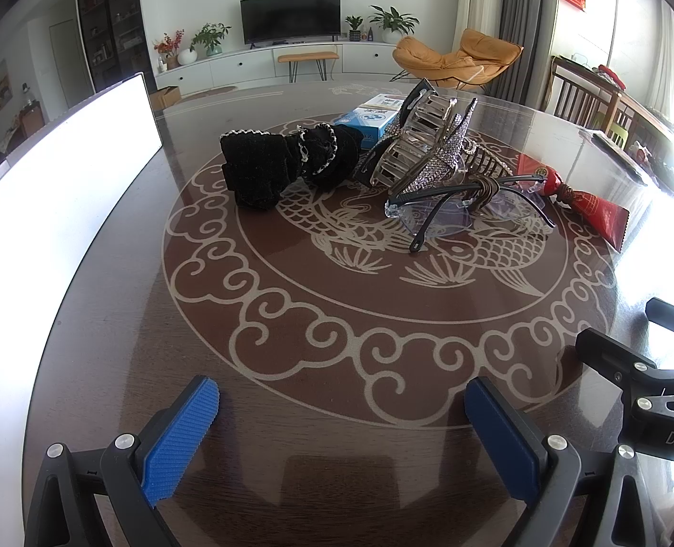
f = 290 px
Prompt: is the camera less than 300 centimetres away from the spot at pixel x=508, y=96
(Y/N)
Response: Y

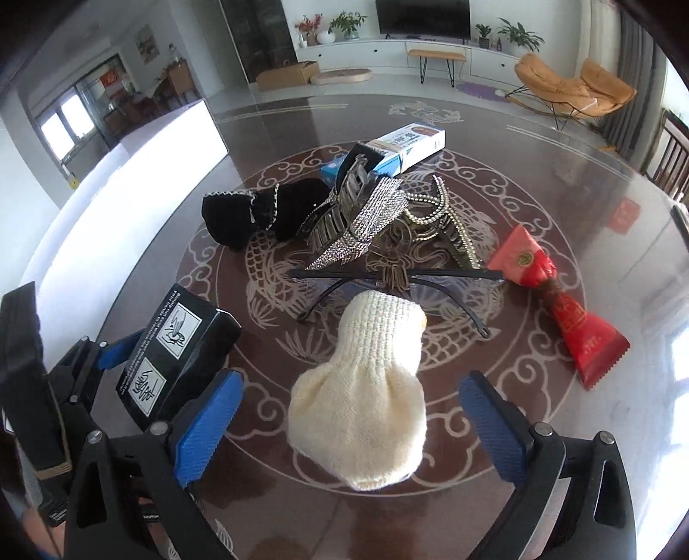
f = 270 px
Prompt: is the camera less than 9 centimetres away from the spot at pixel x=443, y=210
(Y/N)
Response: N

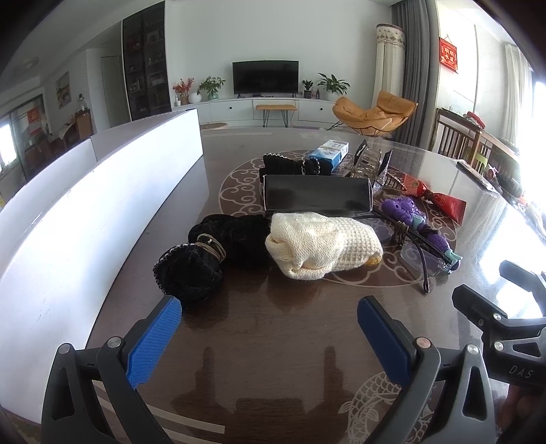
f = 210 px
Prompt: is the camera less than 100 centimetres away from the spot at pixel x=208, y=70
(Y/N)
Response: N

